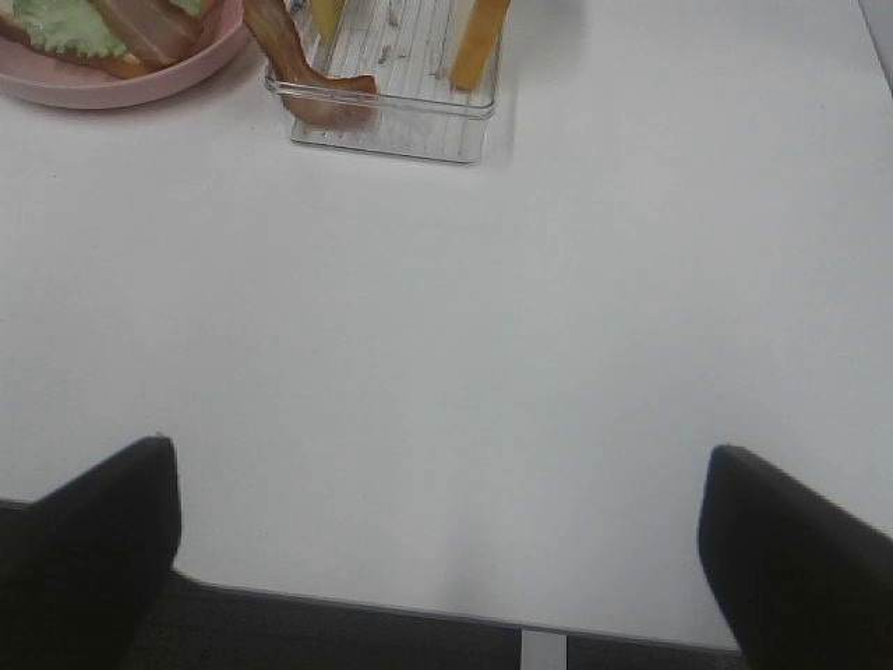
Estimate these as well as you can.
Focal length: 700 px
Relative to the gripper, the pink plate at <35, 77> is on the left.
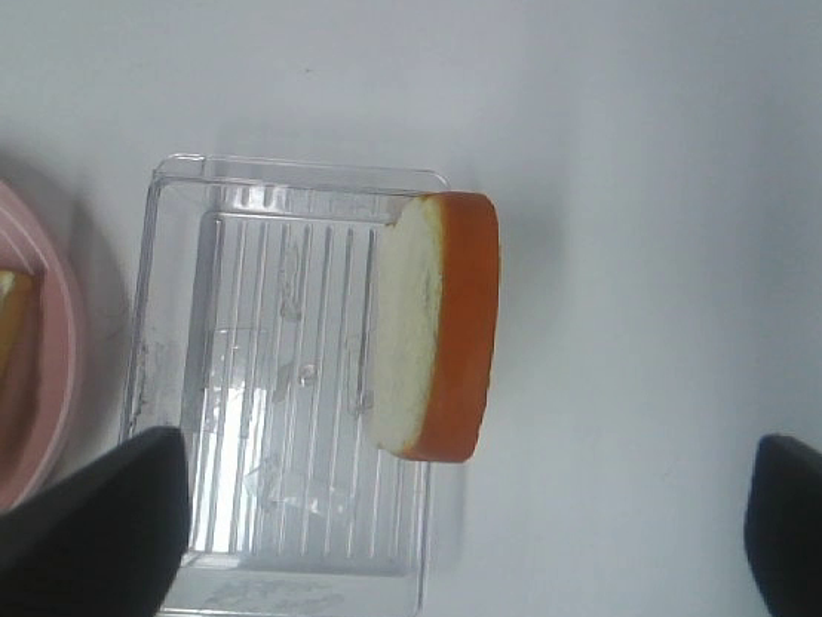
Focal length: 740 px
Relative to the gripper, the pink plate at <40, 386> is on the left.
